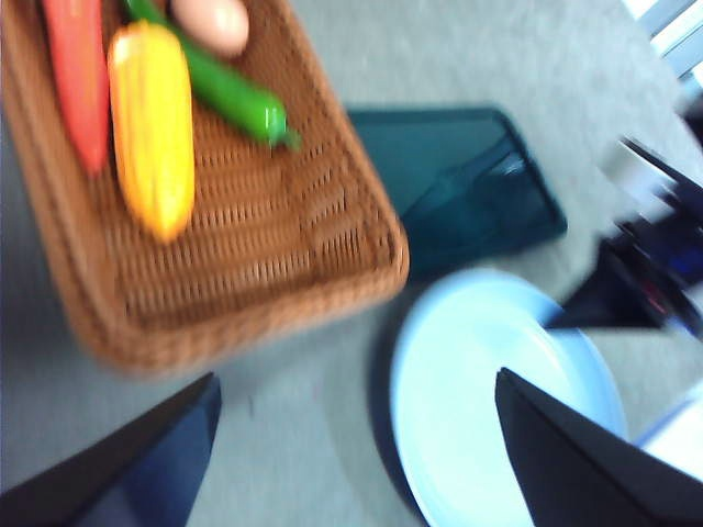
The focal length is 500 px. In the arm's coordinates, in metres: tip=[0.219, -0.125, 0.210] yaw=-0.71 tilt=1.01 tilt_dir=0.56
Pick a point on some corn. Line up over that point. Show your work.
Corn: pixel (152, 125)
Spot straight below the gripper: (209, 499)
Offset right in the picture ≈ -0.076 m
Offset up in the picture ≈ 0.180 m
Picture right, in the arm's axes = (cos(yaw), sin(yaw)) = (cos(-0.71), sin(-0.71)) = (0.758, -0.652)
Picture up, in the arm's axes = (-sin(yaw), cos(yaw)) = (0.652, 0.758)
Move = offset right × picture right + offset up × picture up = -0.076 × (0.758, -0.652) + 0.180 × (0.652, 0.758) = (0.060, 0.186) m
Goal = tip + move = (0.219, -0.125) + (0.060, 0.186) = (0.279, 0.061) m
Length of the move = √(0.060² + 0.186²) = 0.195 m
Already lined up (within 0.02 m)? 0.195 ≥ 0.02, so no
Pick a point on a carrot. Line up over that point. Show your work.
Carrot: pixel (77, 77)
Spot straight below the gripper: (209, 499)
Offset right in the picture ≈ -0.123 m
Offset up in the picture ≈ 0.207 m
Picture right, in the arm's axes = (cos(yaw), sin(yaw)) = (cos(-0.71), sin(-0.71)) = (0.758, -0.652)
Picture up, in the arm's axes = (-sin(yaw), cos(yaw)) = (0.652, 0.758)
Move = offset right × picture right + offset up × picture up = -0.123 × (0.758, -0.652) + 0.207 × (0.652, 0.758) = (0.042, 0.237) m
Goal = tip + move = (0.219, -0.125) + (0.042, 0.237) = (0.261, 0.112) m
Length of the move = √(0.042² + 0.237²) = 0.241 m
Already lined up (within 0.02 m)? 0.241 ≥ 0.02, so no
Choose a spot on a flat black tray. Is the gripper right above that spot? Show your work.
Flat black tray: pixel (461, 187)
Spot straight below the gripper: (209, 499)
Offset right in the picture ≈ 0.190 m
Offset up in the picture ≈ 0.283 m
Picture right, in the arm's axes = (cos(yaw), sin(yaw)) = (cos(-0.71), sin(-0.71)) = (0.758, -0.652)
Picture up, in the arm's axes = (-sin(yaw), cos(yaw)) = (0.652, 0.758)
Move = offset right × picture right + offset up × picture up = 0.190 × (0.758, -0.652) + 0.283 × (0.652, 0.758) = (0.329, 0.091) m
Goal = tip + move = (0.219, -0.125) + (0.329, 0.091) = (0.548, -0.034) m
Length of the move = √(0.329² + 0.091²) = 0.341 m
Lined up (within 0.02 m)? 0.341 ≥ 0.02, so no
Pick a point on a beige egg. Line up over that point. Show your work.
Beige egg: pixel (211, 20)
Spot straight below the gripper: (209, 499)
Offset right in the picture ≈ -0.061 m
Offset up in the picture ≈ 0.303 m
Picture right, in the arm's axes = (cos(yaw), sin(yaw)) = (cos(-0.71), sin(-0.71)) = (0.758, -0.652)
Picture up, in the arm's axes = (-sin(yaw), cos(yaw)) = (0.652, 0.758)
Move = offset right × picture right + offset up × picture up = -0.061 × (0.758, -0.652) + 0.303 × (0.652, 0.758) = (0.151, 0.269) m
Goal = tip + move = (0.219, -0.125) + (0.151, 0.269) = (0.370, 0.144) m
Length of the move = √(0.151² + 0.269²) = 0.308 m
Already lined up (within 0.02 m)? 0.308 ≥ 0.02, so no
